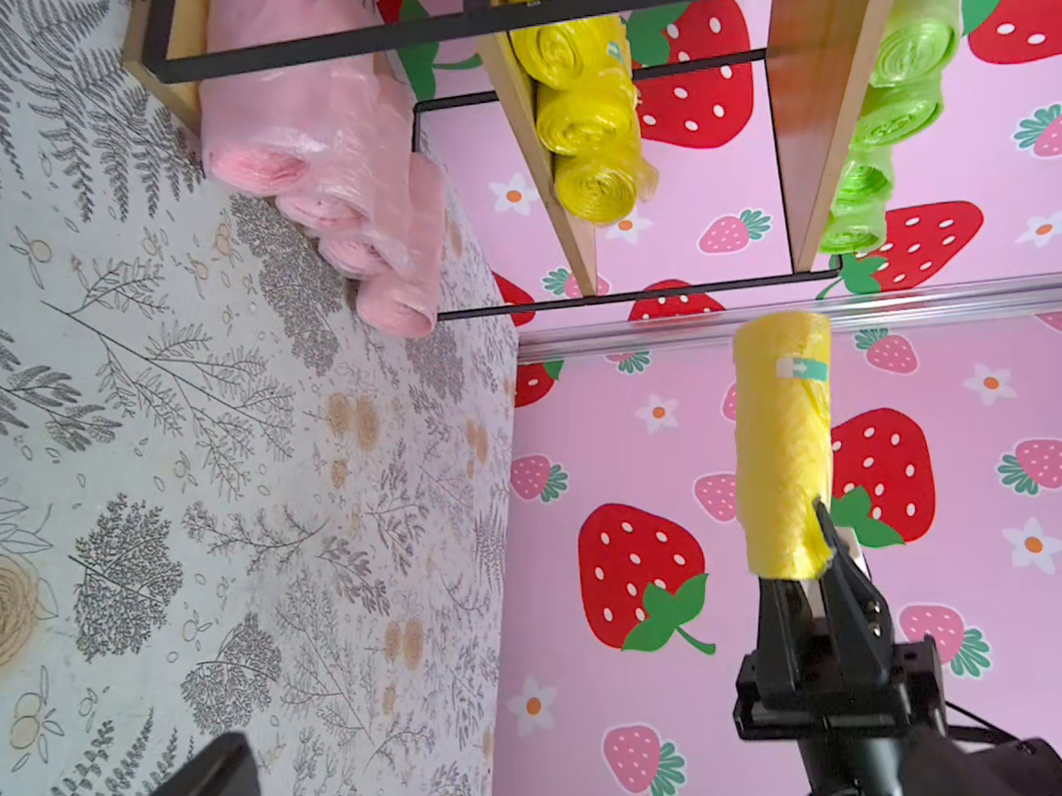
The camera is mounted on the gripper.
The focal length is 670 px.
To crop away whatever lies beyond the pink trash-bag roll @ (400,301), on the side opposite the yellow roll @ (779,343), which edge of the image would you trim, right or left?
left

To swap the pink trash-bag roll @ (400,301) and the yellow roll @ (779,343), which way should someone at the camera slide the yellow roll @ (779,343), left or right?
left

